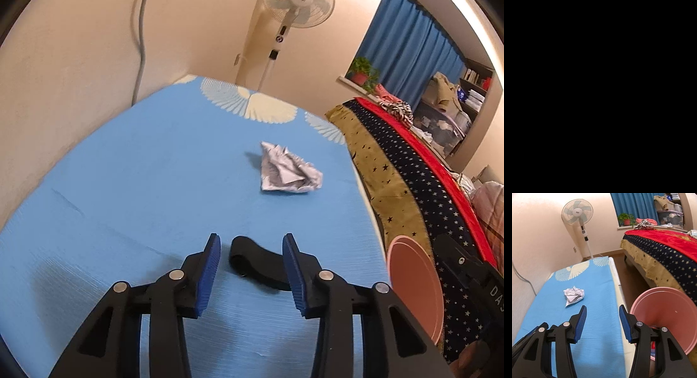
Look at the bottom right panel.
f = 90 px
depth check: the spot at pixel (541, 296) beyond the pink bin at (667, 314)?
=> yes
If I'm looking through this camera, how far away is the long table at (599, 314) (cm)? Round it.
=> roughly 24 centimeters
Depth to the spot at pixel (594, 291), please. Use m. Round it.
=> roughly 0.33 meters
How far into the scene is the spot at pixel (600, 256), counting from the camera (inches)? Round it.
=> roughly 58 inches
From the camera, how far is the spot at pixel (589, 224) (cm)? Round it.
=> roughly 119 centimeters
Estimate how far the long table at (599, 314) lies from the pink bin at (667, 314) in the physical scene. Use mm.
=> roughly 293 millimeters
